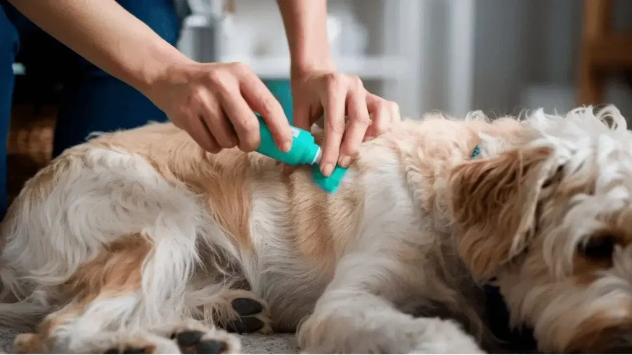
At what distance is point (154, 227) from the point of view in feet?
4.32

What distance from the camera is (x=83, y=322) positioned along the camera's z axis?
1186mm

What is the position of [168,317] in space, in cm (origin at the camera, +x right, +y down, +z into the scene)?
(-28, 27, 126)

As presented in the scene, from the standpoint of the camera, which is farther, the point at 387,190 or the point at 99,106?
the point at 99,106

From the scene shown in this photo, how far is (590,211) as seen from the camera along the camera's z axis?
0.97 meters

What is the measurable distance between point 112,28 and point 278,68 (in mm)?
2294

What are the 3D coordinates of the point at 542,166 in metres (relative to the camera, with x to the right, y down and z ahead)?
(0.36, -0.02, 1.05)

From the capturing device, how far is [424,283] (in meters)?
1.17

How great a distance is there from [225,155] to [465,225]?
0.55m

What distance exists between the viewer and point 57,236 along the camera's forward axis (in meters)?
1.34

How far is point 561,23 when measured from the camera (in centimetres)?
361

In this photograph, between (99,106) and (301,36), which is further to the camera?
(99,106)

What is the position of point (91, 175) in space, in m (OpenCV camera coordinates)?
(-0.47, 0.00, 1.38)

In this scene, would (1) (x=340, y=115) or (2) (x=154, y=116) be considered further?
(2) (x=154, y=116)

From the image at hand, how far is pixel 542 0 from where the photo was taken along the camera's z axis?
3.61 meters

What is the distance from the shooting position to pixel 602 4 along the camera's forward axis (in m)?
3.07

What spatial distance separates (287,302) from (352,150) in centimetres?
35

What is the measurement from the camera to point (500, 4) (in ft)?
12.0

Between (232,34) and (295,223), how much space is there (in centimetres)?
247

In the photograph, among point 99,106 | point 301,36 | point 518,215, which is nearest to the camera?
point 518,215

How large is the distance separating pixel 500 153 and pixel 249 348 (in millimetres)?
567

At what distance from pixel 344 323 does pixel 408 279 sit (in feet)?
0.50

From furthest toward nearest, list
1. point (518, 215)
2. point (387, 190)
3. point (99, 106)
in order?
point (99, 106), point (387, 190), point (518, 215)
